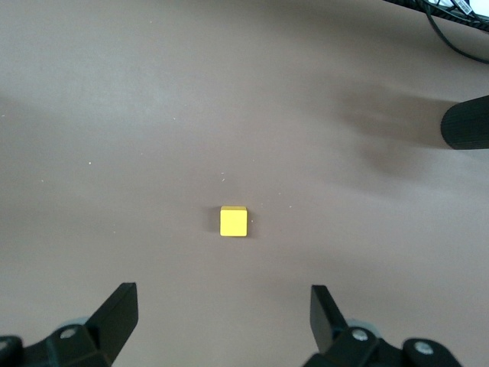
(1) For the block at column 233, row 217, is its width over 8.9 cm? (yes/no)
Solution: no
